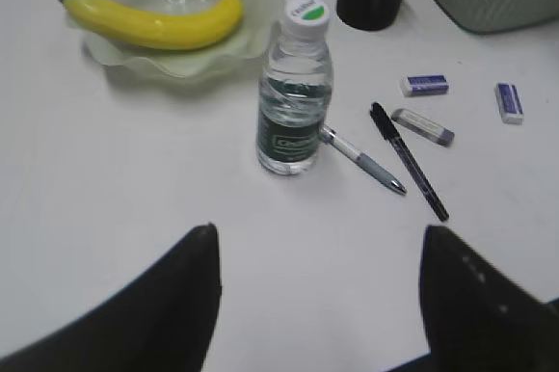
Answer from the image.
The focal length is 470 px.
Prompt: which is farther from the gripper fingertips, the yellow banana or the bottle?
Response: The yellow banana

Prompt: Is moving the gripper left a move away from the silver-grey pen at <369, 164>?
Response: Yes

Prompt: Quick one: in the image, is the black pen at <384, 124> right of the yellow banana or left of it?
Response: Right

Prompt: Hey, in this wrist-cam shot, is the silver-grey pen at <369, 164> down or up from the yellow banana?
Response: Down

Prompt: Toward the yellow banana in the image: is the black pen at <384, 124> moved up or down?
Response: Up

